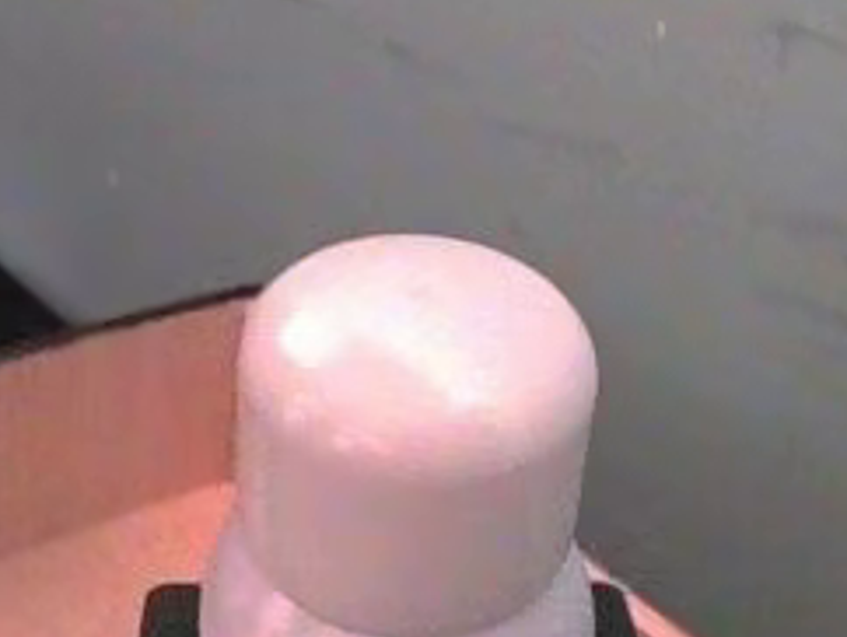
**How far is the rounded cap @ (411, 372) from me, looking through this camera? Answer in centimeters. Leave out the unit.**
12.0

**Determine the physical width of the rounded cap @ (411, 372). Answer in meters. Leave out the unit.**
0.031

